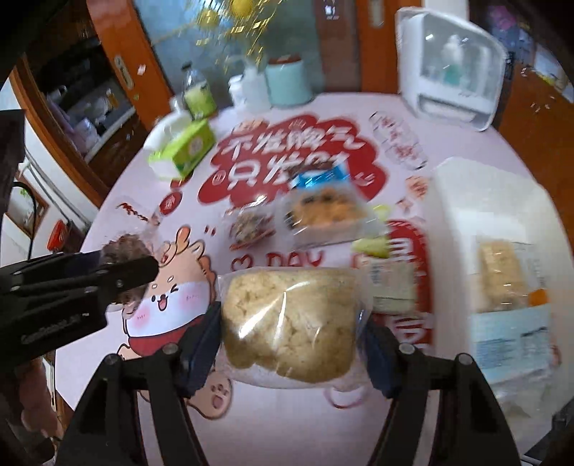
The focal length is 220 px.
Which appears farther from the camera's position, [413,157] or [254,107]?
[254,107]

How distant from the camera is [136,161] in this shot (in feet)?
1.724

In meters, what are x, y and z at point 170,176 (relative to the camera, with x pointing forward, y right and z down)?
(0.399, -0.247, -0.148)

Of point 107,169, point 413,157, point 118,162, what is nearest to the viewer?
point 413,157

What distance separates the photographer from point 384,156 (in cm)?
33.9

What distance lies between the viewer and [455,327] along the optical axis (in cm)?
13.8

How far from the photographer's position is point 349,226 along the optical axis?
9.08 inches

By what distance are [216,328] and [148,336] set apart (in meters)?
0.233

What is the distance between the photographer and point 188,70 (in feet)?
1.322

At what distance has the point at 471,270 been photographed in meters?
0.209

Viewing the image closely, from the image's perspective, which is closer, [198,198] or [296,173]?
[296,173]

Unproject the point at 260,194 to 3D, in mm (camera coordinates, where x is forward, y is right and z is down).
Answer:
(335, -43, -83)

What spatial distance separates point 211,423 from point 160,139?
0.477 meters

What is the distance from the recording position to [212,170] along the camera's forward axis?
1.296 feet

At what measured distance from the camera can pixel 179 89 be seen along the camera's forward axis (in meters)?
0.515

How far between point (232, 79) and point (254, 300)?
624mm

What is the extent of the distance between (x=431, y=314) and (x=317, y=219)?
0.556 feet
